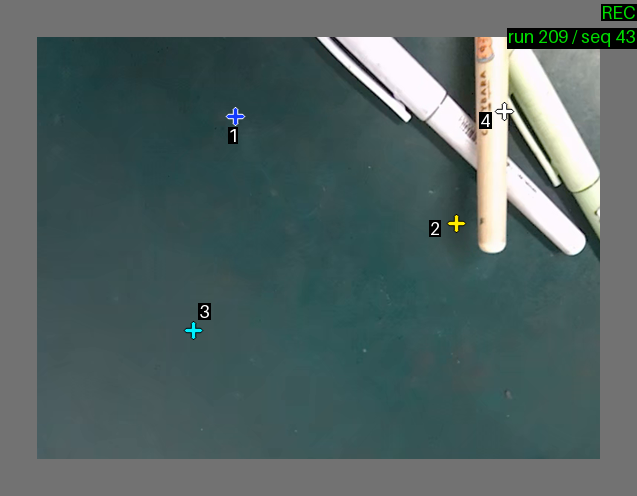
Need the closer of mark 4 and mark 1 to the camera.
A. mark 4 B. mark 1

A. mark 4

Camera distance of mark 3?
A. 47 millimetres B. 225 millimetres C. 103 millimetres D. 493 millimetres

B. 225 millimetres

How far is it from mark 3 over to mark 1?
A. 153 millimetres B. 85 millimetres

B. 85 millimetres

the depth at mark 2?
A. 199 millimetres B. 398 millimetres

A. 199 millimetres

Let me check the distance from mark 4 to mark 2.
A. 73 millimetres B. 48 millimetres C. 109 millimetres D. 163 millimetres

B. 48 millimetres

